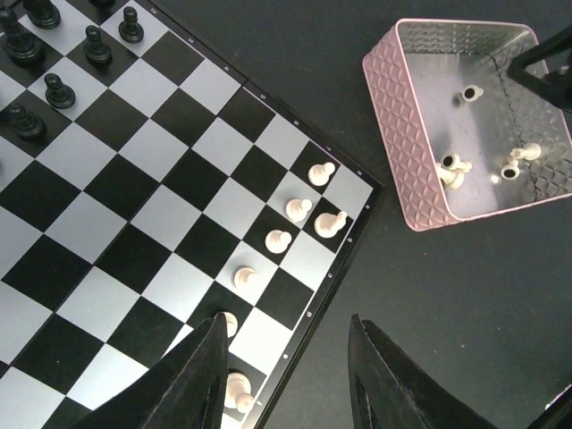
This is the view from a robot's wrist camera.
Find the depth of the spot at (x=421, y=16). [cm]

36.1

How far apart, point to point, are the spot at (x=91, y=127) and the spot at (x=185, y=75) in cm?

7.2

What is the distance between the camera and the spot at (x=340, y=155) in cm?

27.4

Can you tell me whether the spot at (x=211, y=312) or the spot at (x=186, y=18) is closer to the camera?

spot at (x=211, y=312)

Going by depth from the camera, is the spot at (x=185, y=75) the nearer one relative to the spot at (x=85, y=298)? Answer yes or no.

no

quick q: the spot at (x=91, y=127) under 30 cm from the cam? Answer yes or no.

yes

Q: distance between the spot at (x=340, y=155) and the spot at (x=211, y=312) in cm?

15.0

